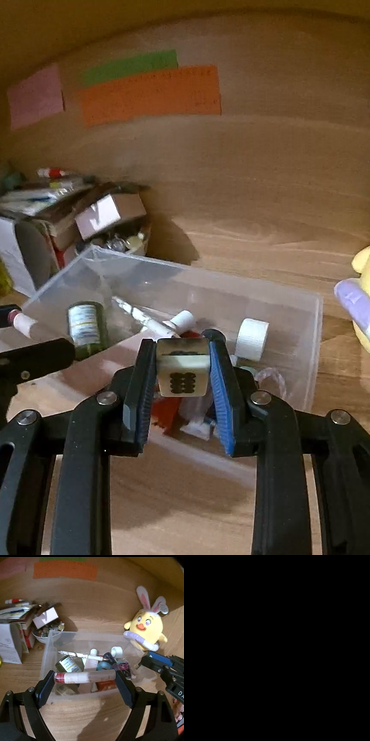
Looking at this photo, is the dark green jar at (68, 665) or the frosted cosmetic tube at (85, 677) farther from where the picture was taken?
dark green jar
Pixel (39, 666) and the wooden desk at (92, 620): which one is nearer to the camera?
pixel (39, 666)
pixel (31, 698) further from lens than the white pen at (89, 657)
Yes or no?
No.
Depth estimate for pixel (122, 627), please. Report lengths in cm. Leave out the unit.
40.8
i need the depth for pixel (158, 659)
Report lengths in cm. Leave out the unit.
12.9
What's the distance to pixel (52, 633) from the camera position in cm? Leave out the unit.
20.3
